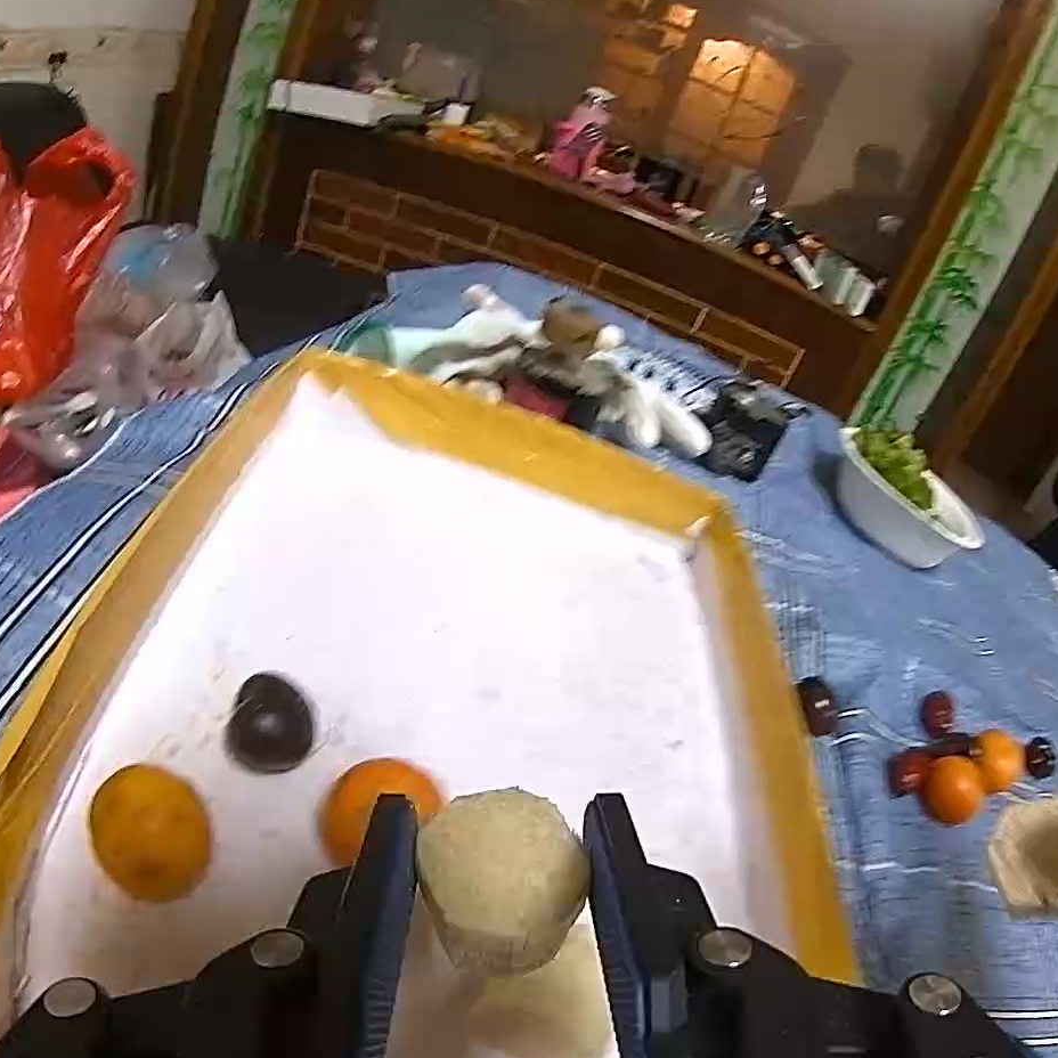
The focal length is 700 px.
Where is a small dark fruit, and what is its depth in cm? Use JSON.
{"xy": [274, 726], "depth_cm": 18.9}
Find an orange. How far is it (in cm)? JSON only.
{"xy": [356, 792], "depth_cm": 17.8}
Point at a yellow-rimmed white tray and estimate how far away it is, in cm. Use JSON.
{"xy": [489, 597], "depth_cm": 29.2}
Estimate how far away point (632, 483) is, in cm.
34.8
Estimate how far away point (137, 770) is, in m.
0.16
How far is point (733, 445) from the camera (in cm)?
47.4
